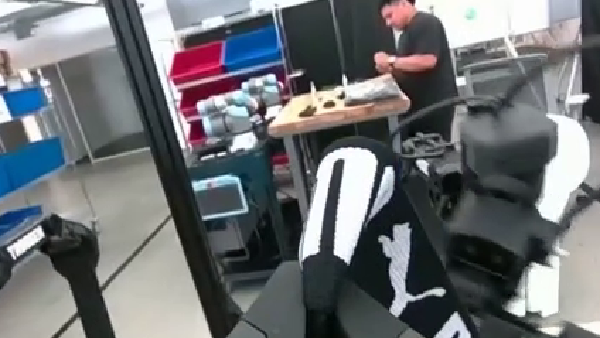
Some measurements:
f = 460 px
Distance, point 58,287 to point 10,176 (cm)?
~103.6 cm
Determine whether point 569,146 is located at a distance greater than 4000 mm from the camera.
no
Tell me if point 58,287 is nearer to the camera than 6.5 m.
yes
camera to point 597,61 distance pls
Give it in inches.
Estimated at 165.1 in.
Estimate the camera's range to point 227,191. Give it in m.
Maybe 2.587 m.
